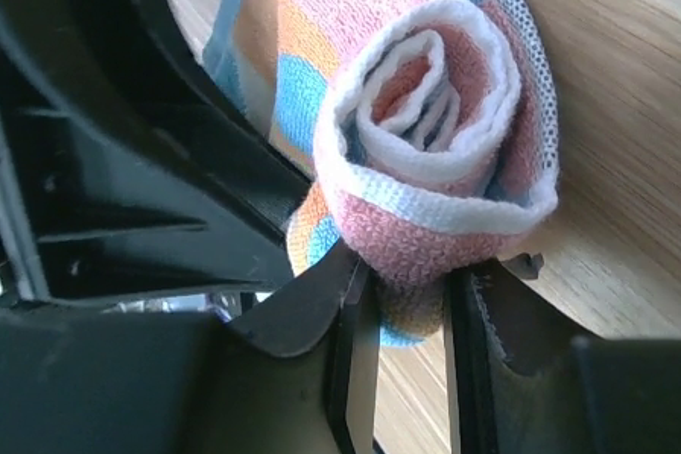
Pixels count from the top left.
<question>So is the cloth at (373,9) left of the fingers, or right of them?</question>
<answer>left</answer>
